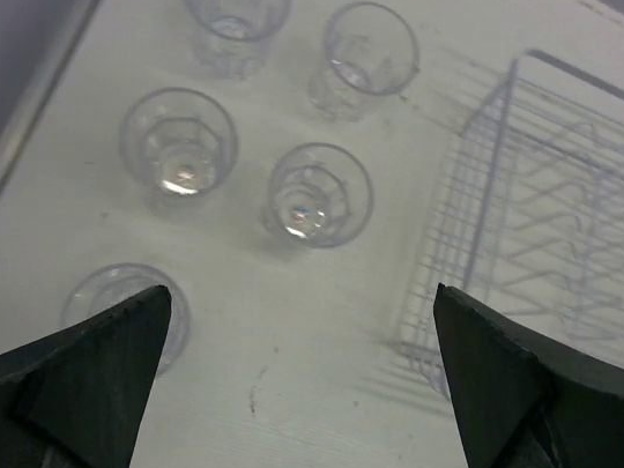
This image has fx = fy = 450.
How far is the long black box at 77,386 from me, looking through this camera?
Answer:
no long black box in view
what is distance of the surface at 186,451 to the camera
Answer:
0.384 meters
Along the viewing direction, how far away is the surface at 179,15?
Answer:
0.428 meters
